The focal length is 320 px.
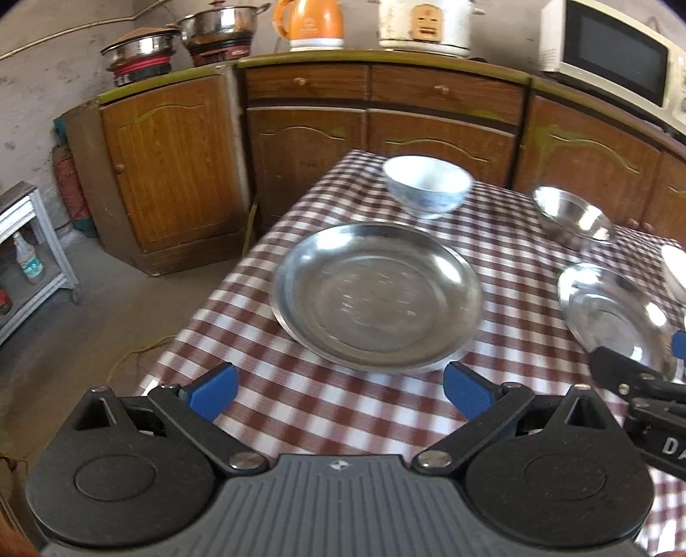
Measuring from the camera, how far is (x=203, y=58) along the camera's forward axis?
79.3 centimetres

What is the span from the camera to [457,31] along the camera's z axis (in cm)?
58.4

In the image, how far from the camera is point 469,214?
46.8 centimetres

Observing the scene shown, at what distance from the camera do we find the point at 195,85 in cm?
69.6

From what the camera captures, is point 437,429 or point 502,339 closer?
point 437,429

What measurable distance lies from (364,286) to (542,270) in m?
0.25

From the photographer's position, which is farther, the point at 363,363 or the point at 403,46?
the point at 403,46

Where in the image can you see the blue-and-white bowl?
(427, 184)

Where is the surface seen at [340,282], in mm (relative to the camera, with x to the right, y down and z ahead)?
(-1, -9, 346)

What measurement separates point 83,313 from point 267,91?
1003mm

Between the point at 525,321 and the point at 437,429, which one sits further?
the point at 525,321

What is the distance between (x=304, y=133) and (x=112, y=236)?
34.51 inches

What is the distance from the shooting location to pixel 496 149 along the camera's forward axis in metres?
0.64

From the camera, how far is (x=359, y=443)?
22.0 centimetres

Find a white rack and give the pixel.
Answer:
(49,227)

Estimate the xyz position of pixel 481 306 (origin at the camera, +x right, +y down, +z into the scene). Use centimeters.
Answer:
(13.9, 1.5, 29.4)

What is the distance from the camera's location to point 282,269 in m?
0.32

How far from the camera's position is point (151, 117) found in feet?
2.29

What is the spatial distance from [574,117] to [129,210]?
4.186ft
